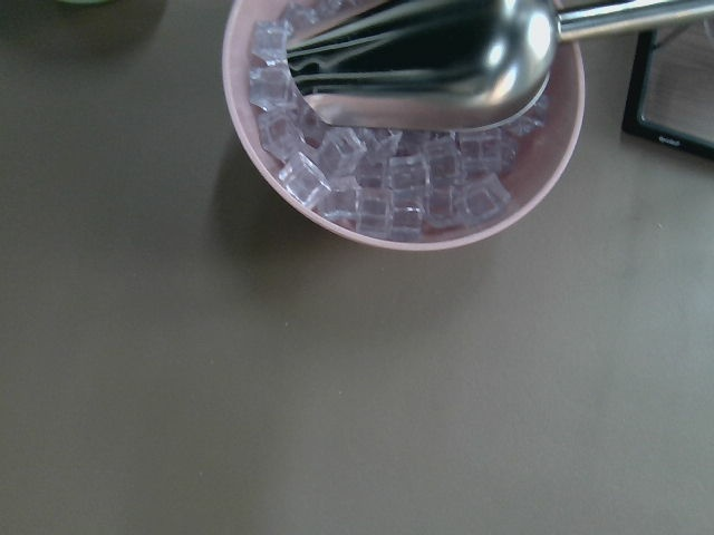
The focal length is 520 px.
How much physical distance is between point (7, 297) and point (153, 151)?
134 mm

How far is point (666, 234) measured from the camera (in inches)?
15.19

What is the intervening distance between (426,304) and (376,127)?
128mm

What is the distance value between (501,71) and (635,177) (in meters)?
0.182

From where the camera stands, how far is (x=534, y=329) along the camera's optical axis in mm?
365

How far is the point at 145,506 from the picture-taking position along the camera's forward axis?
1.065ft

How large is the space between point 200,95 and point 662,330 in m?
0.373

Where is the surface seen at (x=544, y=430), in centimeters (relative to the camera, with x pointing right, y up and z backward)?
(12.9, -11.4, -35.6)

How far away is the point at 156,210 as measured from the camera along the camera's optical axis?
35.2 centimetres

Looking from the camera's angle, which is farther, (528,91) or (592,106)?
(592,106)

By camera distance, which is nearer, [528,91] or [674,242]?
[528,91]

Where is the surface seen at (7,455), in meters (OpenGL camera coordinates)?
(-0.220, -0.119, -0.321)

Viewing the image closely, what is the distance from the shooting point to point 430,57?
10.82 inches

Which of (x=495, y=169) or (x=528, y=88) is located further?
(x=495, y=169)

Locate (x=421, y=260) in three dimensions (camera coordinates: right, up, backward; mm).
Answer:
(44, 4, -364)

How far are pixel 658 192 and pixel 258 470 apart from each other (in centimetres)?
35.2

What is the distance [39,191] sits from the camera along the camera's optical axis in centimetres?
34.6

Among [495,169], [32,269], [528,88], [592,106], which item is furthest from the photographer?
[592,106]

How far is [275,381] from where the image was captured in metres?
0.343

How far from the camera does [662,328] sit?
375mm

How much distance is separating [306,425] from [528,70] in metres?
0.252

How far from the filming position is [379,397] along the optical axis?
348mm

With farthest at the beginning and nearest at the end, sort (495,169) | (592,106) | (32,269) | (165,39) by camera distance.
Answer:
(592,106), (165,39), (32,269), (495,169)
